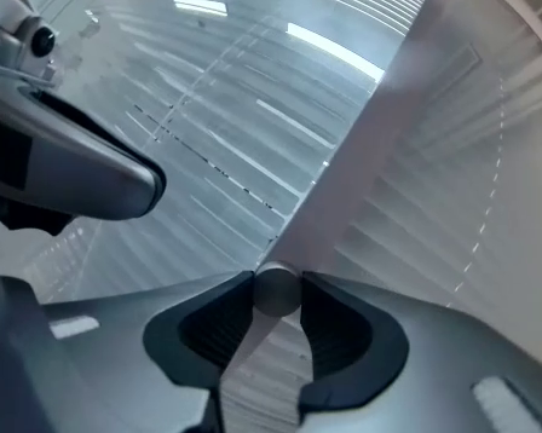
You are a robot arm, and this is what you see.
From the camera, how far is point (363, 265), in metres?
Around 0.139 m

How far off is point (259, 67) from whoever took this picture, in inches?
Around 5.8 in

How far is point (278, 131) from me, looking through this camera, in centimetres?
Around 14.8 cm

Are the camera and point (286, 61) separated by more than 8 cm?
Yes

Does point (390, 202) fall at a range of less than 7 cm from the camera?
No

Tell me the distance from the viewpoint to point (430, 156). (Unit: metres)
Around 0.130 m

